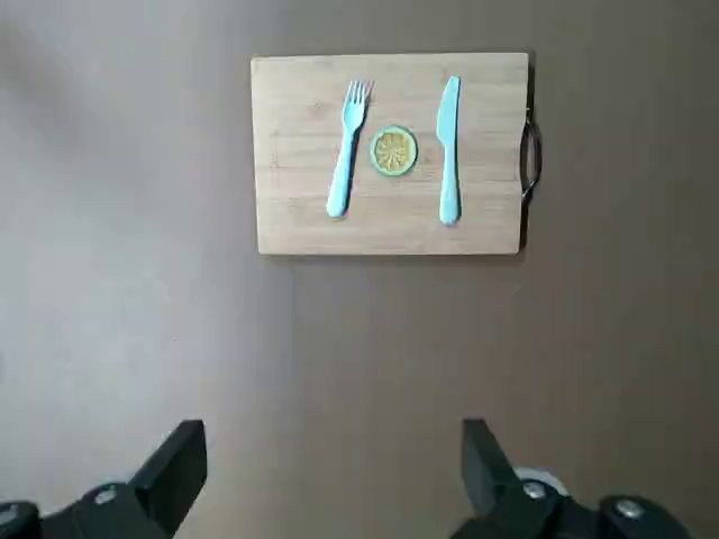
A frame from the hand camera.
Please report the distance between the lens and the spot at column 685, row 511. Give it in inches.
It's 23.8 inches away.
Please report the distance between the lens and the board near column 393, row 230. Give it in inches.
It's 21.7 inches away.
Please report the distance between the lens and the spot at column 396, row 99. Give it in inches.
It's 20.5 inches away.
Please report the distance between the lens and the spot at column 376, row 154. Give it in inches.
It's 21.0 inches away.
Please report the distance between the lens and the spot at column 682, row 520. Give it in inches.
It's 23.9 inches away.
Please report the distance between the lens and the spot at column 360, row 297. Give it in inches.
It's 22.7 inches away.
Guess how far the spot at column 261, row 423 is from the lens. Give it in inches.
Maybe 24.2 inches.
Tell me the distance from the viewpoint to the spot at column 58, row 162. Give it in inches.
Estimated at 22.4 inches.
